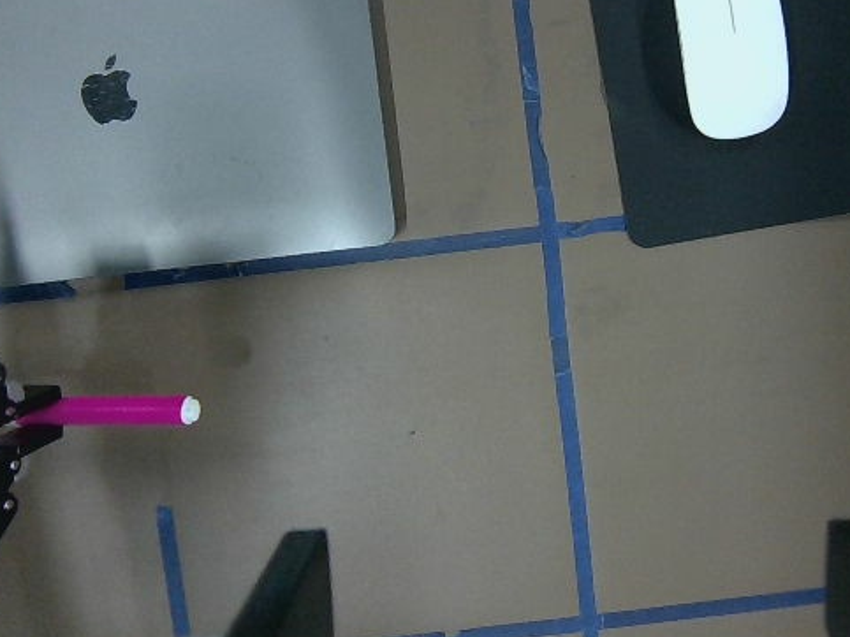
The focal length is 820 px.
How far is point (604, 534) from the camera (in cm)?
49.6
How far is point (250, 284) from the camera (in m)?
0.481
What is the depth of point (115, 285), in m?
0.481
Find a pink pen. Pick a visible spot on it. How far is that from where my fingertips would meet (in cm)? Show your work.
Where the fingertips would meet: at (572, 542), depth ≈ 16.0 cm
Pink pen: at (178, 410), depth ≈ 42.3 cm
Ahead = object depth − fingertip depth = 42.3 − 16.0 = 26.3 cm
Right of the fingertips ≈ -18.4 cm
Down from the fingertips ≈ 2.6 cm
Straight-line distance = √(ahead² + right² + down²) = √(26.3² + (-18.4)² + 2.6²) = 32.2 cm
